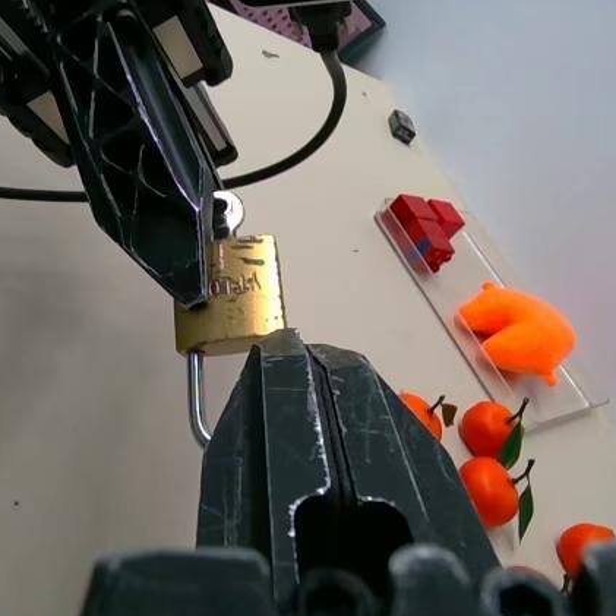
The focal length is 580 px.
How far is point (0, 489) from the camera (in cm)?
22.8
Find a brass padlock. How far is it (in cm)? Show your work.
Pixel: (243, 310)
Edges: (221, 239), (233, 353)
Size in pixels = √((233 − 221)² + (353 − 239)²) = 115 px
Physical size ≈ 2.7 cm
Depth = focal length × physical size / size in pixels = 580 × 2.7 / 115 = 13.6 cm
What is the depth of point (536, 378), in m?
0.534
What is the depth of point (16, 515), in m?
0.226
